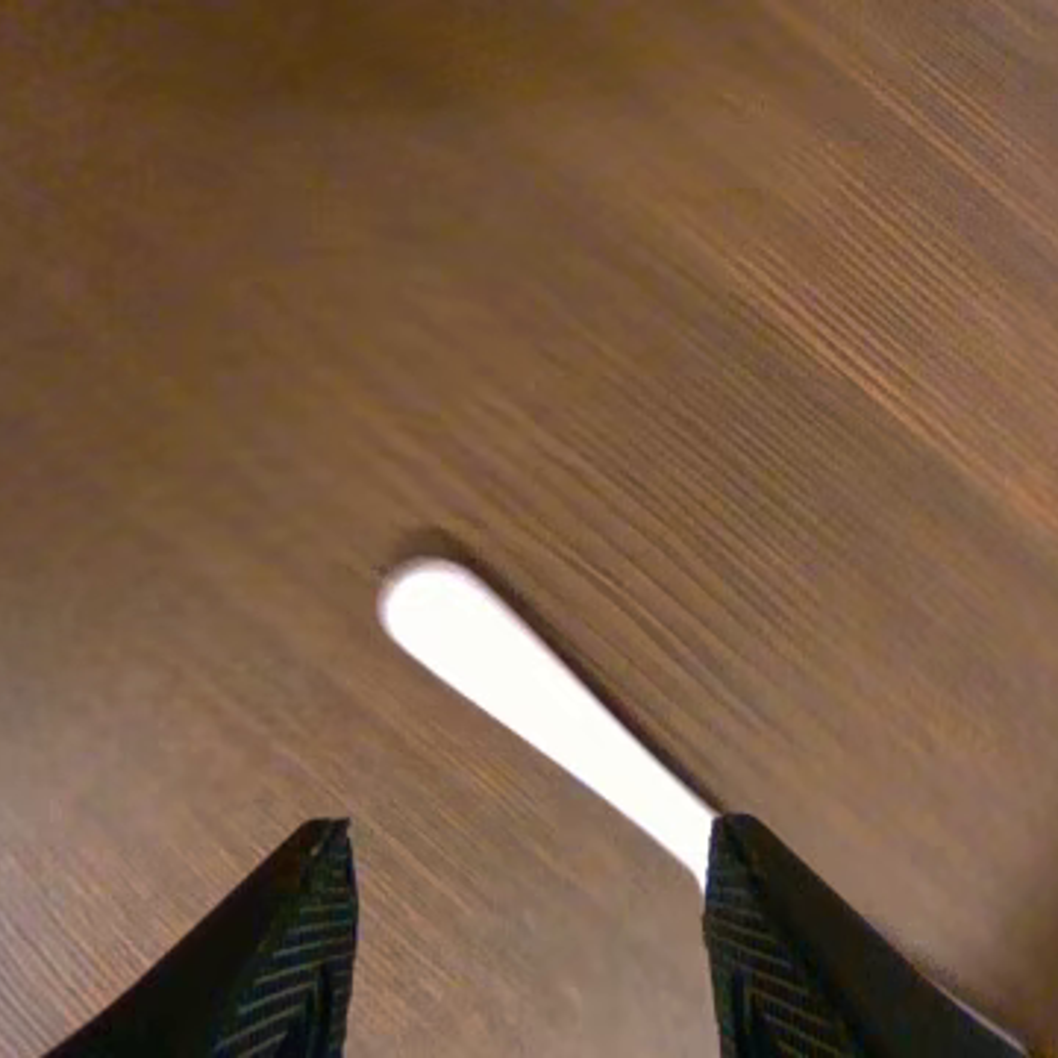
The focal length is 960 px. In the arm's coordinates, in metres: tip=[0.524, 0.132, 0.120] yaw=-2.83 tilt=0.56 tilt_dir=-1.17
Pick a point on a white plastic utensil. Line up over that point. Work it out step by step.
White plastic utensil: pixel (448, 618)
Where the gripper would land: (564, 733)
Error right in the image ~ -0.027 m
Error up in the image ~ 0.026 m
Image right, in the arm's axes = (cos(yaw), sin(yaw)) = (cos(-2.83), sin(-2.83)) = (-0.952, -0.307)
Image up, in the arm's axes = (-sin(yaw), cos(yaw)) = (0.307, -0.952)
Move = error right * image right + error up * image up = -0.027 * (-0.952, -0.307) + 0.026 * (0.307, -0.952) = (0.034, -0.016) m
New position = tip + move = (0.524, 0.132) + (0.034, -0.016) = (0.558, 0.116) m
Distance to move = sqrt(0.034**2 + (-0.016)**2) = 0.038 m
Lined up before the move (within 0.02 m)? 0.038 >= 0.02, so no
